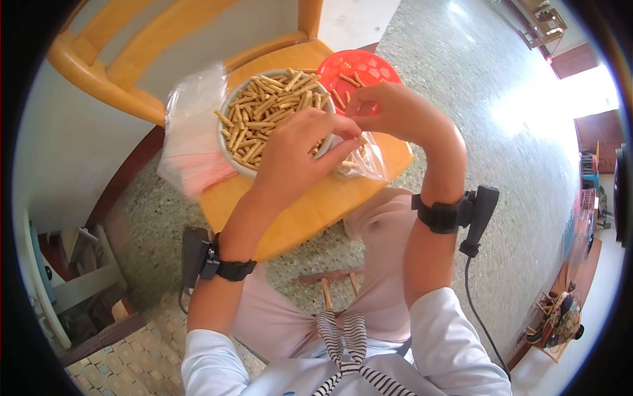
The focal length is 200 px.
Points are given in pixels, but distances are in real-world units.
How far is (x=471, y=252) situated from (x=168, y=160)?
517mm

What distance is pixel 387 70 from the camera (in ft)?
1.082

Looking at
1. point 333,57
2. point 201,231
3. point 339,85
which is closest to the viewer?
point 201,231

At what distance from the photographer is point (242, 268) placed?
0.219m

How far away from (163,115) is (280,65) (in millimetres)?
270

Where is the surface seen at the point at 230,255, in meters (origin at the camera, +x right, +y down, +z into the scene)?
(-0.104, 0.067, 0.209)

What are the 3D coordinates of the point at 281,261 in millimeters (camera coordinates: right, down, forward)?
(-162, 262, 782)

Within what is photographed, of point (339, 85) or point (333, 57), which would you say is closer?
point (333, 57)

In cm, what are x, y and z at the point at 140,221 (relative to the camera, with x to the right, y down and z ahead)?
(-91.1, 12.6, 70.4)

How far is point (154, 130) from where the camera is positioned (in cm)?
60.2

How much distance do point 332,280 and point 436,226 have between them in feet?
2.262

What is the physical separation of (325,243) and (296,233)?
453 mm

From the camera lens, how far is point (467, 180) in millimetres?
840

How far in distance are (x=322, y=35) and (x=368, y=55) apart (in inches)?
9.42

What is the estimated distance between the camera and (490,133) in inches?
33.63

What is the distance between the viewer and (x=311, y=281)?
779mm

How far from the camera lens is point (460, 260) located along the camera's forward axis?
84.4 cm

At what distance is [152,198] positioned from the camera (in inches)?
27.55

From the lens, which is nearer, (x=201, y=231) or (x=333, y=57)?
(x=201, y=231)

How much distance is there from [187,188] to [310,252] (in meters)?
0.564

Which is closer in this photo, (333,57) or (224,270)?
(224,270)

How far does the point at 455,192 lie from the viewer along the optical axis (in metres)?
0.181

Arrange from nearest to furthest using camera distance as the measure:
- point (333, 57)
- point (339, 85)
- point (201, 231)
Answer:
point (201, 231)
point (333, 57)
point (339, 85)
